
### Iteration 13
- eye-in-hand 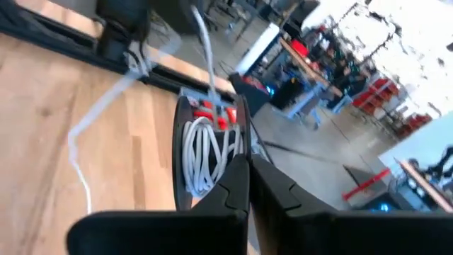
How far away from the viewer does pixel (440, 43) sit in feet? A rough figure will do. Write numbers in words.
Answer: fourteen feet
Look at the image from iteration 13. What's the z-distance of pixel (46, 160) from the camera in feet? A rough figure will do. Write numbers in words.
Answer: one foot

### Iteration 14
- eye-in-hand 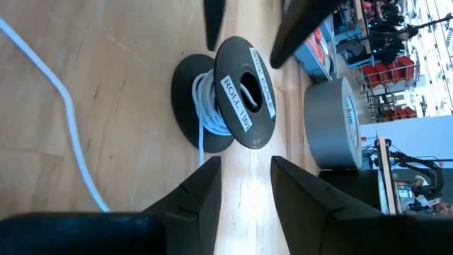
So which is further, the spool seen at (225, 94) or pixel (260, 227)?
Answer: pixel (260, 227)

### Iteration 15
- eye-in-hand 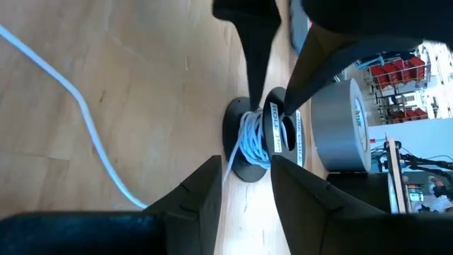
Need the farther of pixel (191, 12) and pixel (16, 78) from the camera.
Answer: pixel (191, 12)

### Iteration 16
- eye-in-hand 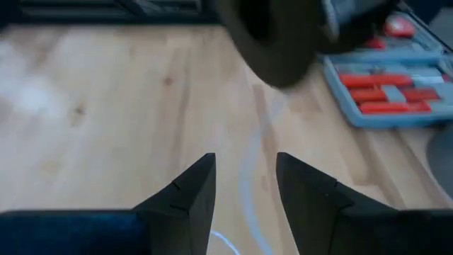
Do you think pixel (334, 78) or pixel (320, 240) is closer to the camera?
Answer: pixel (320, 240)
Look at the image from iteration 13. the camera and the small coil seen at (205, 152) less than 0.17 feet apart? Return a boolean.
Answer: false

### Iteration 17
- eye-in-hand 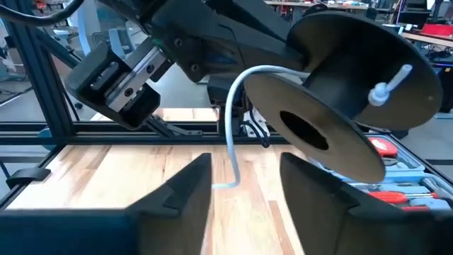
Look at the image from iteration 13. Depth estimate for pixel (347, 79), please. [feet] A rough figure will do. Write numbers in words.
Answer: eleven feet
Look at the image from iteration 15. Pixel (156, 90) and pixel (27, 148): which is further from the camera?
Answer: pixel (156, 90)
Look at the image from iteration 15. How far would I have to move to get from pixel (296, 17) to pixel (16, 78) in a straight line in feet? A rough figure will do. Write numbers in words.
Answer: one foot
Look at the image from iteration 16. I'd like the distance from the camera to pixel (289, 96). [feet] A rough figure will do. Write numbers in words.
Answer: one foot
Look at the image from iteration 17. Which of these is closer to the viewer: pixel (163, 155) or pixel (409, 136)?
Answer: pixel (163, 155)
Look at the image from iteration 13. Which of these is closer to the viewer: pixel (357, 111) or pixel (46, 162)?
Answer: pixel (46, 162)
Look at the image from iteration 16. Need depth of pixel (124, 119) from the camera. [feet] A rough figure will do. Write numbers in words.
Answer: one foot
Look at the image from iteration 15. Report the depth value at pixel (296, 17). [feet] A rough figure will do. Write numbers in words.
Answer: one foot
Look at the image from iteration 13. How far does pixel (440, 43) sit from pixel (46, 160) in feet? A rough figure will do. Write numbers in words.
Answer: nineteen feet
